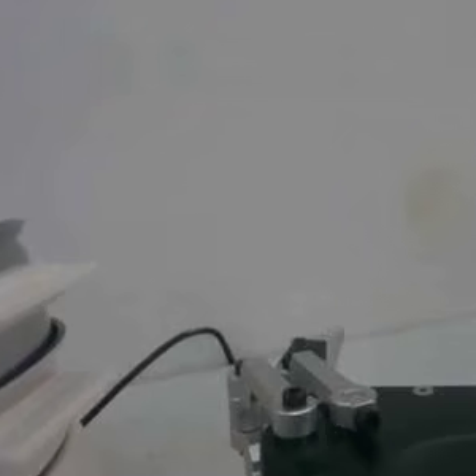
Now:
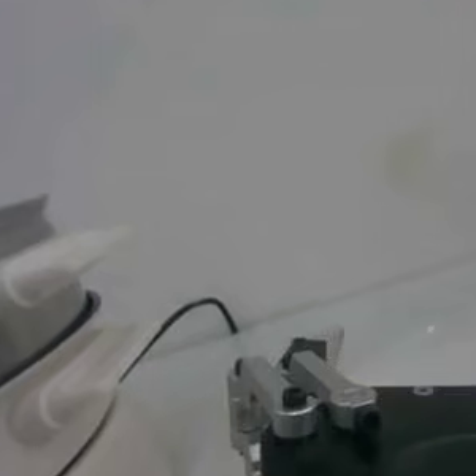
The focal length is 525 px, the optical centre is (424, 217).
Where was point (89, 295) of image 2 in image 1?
[54, 324]
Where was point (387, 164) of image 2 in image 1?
[406, 206]
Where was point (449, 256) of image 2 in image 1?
[464, 309]
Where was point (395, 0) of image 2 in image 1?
[429, 36]
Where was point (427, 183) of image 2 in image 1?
[446, 230]
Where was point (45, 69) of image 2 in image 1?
[70, 80]
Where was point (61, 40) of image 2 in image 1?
[88, 53]
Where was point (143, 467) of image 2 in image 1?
out of view
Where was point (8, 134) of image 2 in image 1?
[29, 141]
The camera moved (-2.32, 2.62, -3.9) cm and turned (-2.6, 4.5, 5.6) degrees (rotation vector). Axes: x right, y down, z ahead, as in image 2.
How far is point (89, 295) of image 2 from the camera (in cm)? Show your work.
In image 1: (54, 324)
Lens distortion: too large to triangulate
Depth by eye ≈ 34.3 cm
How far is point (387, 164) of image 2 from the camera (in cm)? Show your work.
In image 1: (406, 206)
Lens distortion: small
Without the rotation = (406, 206) rotated by (2.6, -4.5, -5.6) degrees = (362, 186)
Disparity in x = 362 - 387 = -25 px
Pixels from centre = 362 - 424 = -62 px
Depth = (focal length · move right - pixels from centre · move ahead) / disparity = (525 · (-2.32) - (-62) · (-3.9)) / (-25) = (-1218 - 241.8) / (-25) = -1459.8 / (-25) = 58.4 cm
